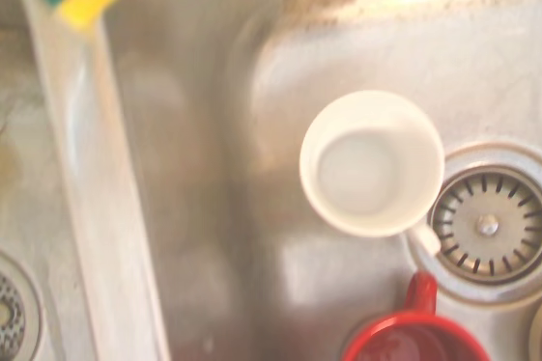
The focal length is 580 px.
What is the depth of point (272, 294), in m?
0.427
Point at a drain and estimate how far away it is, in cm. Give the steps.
Location: (490, 219)
Edges: (477, 169), (507, 281)
Span in the image = √((507 - 477)² + (281 - 169)²) = 116 px
Real span ≈ 8.5 cm
Distance from the camera = focal length × real span / span in the image = 580 × 8.5 / 116 = 42.5 cm
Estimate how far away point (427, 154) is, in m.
0.356
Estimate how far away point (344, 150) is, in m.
0.412
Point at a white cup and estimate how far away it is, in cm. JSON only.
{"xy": [372, 153], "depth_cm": 41.2}
